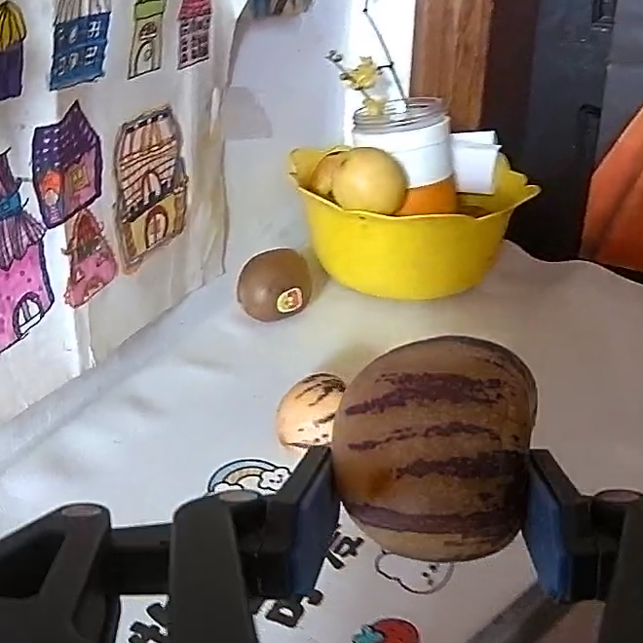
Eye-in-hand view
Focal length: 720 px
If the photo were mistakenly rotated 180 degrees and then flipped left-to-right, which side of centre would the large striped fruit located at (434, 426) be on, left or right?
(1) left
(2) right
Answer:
2
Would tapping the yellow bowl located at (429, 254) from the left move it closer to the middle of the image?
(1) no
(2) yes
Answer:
1
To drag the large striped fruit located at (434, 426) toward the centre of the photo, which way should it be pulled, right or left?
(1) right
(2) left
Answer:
2
